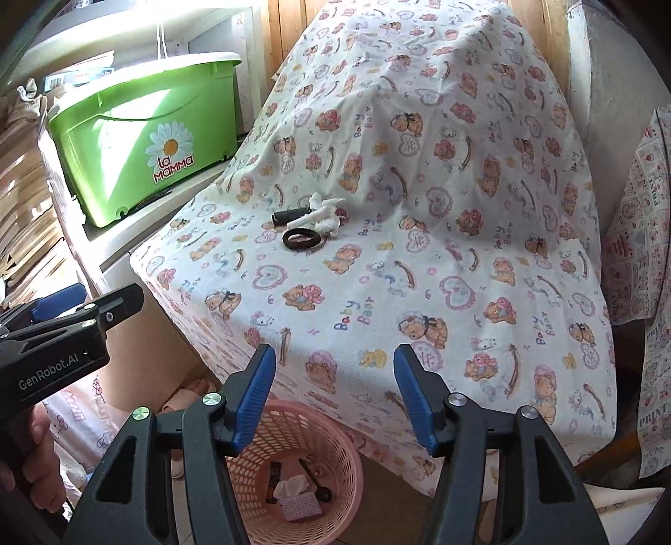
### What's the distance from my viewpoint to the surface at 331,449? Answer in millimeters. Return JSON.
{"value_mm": 369}

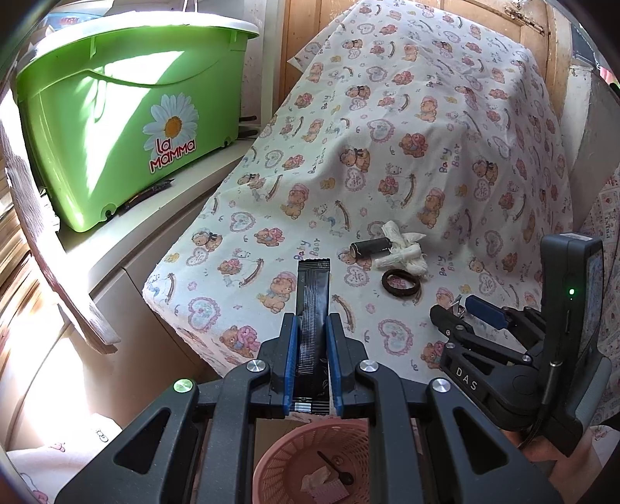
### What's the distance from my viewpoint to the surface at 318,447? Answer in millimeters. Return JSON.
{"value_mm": 414}

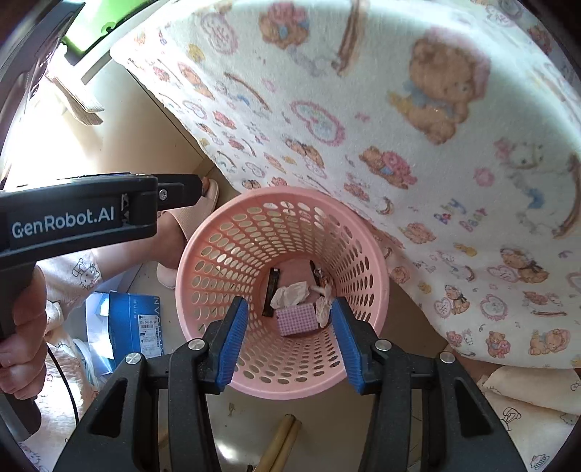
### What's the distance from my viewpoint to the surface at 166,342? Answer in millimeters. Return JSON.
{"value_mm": 459}

